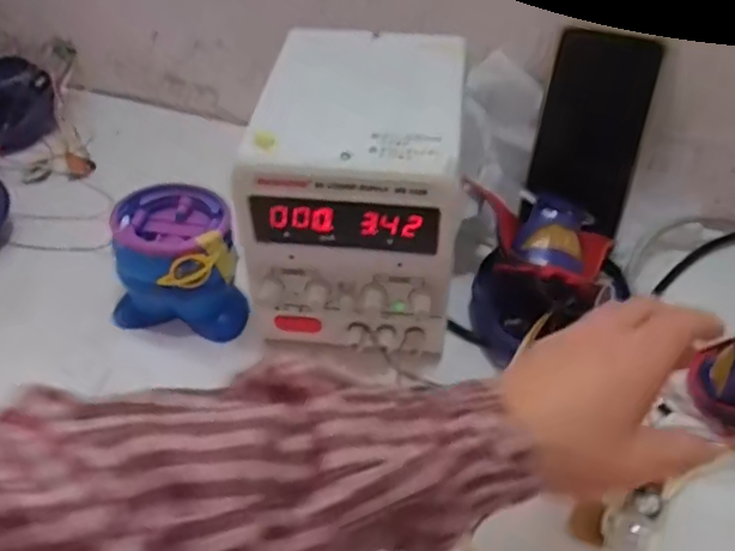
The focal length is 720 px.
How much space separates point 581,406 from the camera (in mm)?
284

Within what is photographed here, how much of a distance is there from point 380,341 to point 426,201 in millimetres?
113

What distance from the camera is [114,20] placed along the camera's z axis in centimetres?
68.7

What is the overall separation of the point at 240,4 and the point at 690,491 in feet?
1.653

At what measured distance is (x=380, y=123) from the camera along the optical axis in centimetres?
43.1

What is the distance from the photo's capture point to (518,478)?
27.5cm

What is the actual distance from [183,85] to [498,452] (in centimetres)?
53.8

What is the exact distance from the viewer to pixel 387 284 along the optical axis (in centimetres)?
44.7

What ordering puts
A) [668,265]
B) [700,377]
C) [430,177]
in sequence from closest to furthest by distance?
[430,177] < [700,377] < [668,265]

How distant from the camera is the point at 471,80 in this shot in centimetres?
54.8

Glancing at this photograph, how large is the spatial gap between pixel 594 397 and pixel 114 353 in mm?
383

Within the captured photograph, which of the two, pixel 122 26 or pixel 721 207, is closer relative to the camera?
pixel 721 207

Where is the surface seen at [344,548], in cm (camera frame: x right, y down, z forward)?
(-0.8, 9.4, 24.9)

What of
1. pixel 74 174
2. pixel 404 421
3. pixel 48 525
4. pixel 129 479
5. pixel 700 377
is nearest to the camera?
pixel 48 525

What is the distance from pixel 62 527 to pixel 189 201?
332mm

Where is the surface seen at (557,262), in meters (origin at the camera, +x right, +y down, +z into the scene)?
(0.125, -0.008, 0.477)

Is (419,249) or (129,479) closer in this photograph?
(129,479)

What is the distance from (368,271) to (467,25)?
236mm

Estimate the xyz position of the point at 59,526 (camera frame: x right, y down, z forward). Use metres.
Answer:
(-0.087, 0.070, 0.203)

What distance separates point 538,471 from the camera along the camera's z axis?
0.277m

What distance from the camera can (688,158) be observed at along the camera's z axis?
1.829ft

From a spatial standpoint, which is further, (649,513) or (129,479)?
(649,513)

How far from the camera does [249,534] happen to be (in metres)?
0.232
